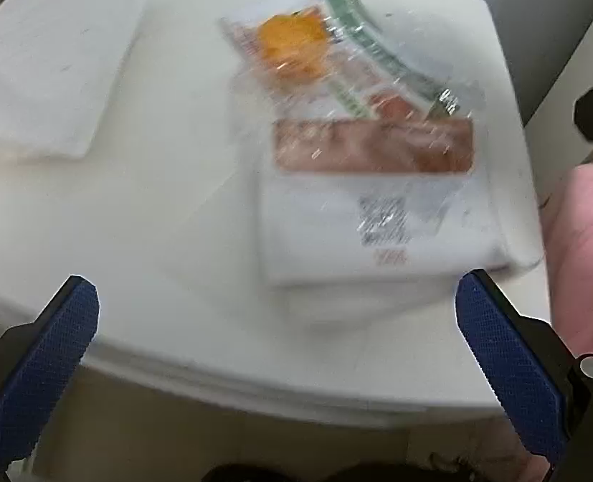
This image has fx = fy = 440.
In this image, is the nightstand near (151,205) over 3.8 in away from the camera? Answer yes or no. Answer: yes
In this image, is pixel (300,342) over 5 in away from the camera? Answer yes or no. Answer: yes
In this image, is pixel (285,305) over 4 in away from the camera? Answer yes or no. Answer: yes
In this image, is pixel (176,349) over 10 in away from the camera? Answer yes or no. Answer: no
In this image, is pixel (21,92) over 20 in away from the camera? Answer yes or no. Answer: no
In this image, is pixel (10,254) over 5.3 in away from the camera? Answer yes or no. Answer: yes
